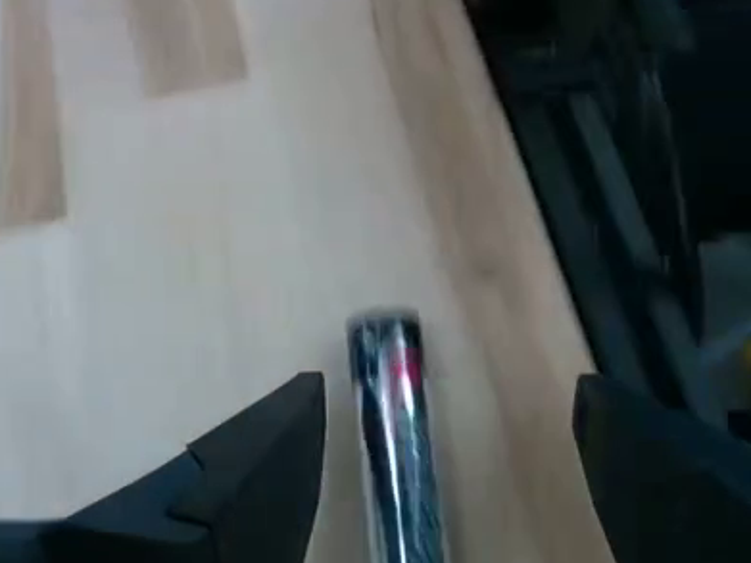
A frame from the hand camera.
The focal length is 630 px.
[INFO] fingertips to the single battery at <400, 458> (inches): 0.5
